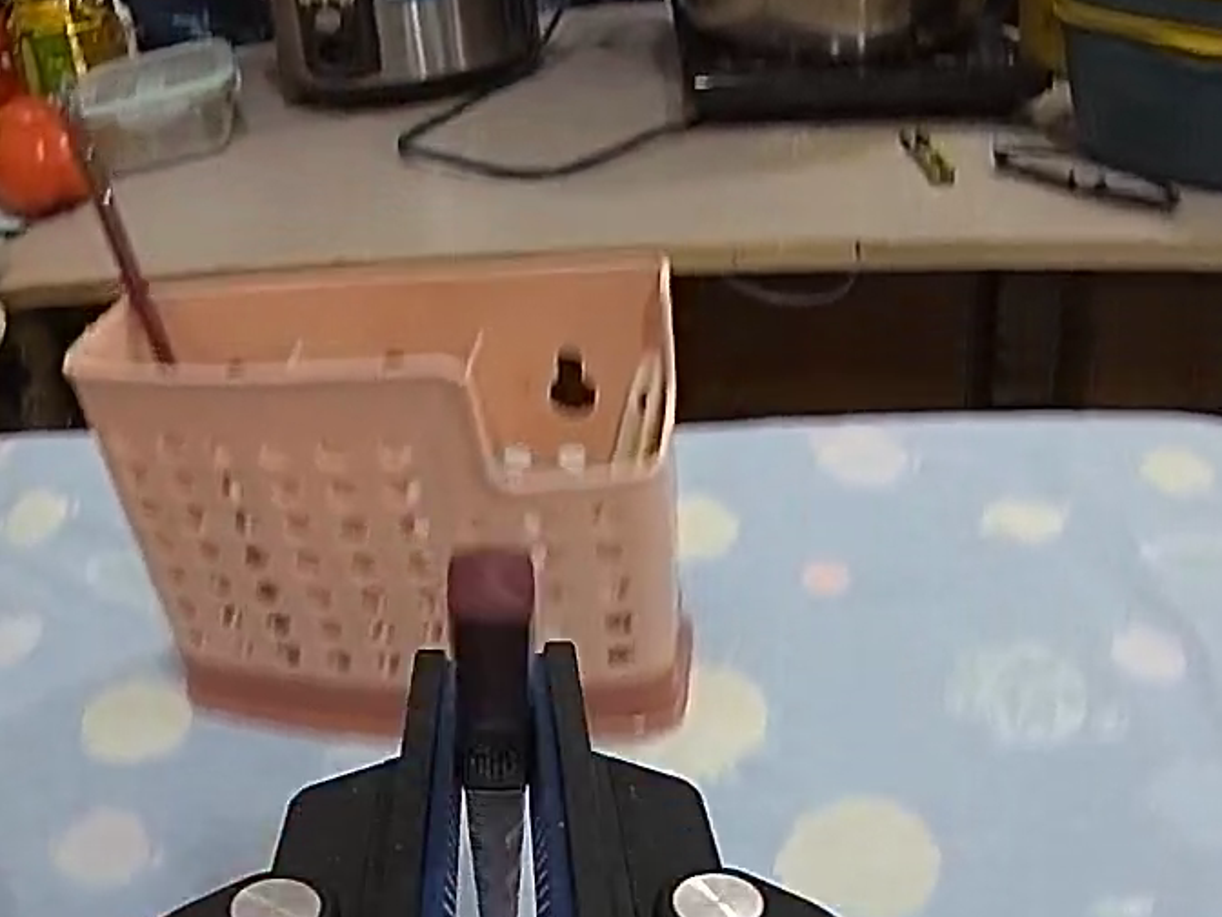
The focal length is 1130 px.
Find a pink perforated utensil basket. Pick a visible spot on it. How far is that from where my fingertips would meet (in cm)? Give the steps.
Where the fingertips would meet: at (508, 722), depth ~ 12.9 cm
Pink perforated utensil basket: at (344, 430), depth ~ 31.7 cm
Ahead = object depth - fingertip depth = 31.7 - 12.9 = 18.8 cm
Right of the fingertips ~ -4.5 cm
Down from the fingertips ~ -3.1 cm
Total distance = sqrt(ahead**2 + right**2 + down**2) = sqrt(18.8**2 + (-4.5)**2 + (-3.1)**2) = 19.6 cm
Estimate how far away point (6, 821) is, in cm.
35.9
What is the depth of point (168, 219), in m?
0.782
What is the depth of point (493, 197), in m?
0.735
